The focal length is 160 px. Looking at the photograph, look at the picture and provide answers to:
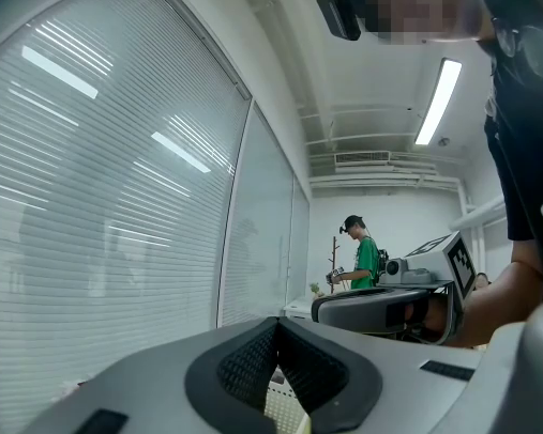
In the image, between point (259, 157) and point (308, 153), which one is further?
point (308, 153)

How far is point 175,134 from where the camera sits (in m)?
0.577

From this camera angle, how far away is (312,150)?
2941 mm

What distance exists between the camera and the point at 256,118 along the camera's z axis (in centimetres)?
120.2

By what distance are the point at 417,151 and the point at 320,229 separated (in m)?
2.292

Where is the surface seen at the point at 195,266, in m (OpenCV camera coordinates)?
(-0.334, 0.211, 0.647)

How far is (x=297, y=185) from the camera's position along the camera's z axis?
87.01 inches

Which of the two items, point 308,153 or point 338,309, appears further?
point 308,153

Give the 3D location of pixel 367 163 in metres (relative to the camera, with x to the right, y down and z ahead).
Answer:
(1.514, -0.896, 2.322)

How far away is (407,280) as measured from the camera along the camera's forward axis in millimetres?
142

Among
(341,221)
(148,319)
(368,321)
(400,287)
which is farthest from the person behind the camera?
(341,221)

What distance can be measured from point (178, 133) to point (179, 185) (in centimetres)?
22.2

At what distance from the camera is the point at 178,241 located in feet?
1.911

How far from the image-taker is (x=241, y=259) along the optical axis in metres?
0.944

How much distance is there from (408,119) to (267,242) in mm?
2768

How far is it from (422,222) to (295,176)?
2.509 metres

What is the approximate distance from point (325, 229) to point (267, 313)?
80.98 inches

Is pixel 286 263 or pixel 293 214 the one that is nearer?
pixel 286 263

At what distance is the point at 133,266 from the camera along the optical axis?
1.331ft

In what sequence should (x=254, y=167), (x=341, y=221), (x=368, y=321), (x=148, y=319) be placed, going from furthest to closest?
(x=341, y=221), (x=254, y=167), (x=148, y=319), (x=368, y=321)

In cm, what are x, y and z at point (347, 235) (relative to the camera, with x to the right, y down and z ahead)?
(136.5, 31.5, 271.8)

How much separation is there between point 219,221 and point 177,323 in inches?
19.98

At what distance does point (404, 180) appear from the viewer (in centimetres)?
232.1
